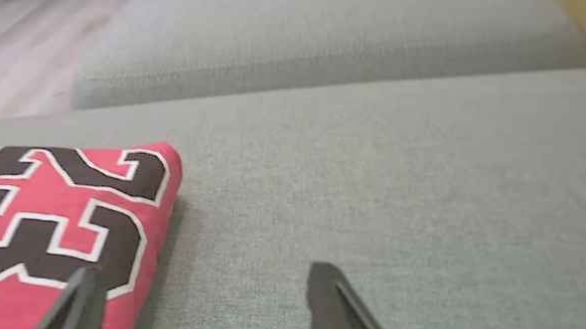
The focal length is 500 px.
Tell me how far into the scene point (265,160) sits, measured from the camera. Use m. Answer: It's 0.27 metres away.
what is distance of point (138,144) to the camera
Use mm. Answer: Maybe 294 millimetres.
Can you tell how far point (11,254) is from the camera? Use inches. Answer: Estimated at 6 inches.
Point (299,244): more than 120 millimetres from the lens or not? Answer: Yep.
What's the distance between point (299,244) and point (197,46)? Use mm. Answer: My estimate is 381 millimetres.
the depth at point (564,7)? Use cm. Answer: It's about 57 centimetres away.
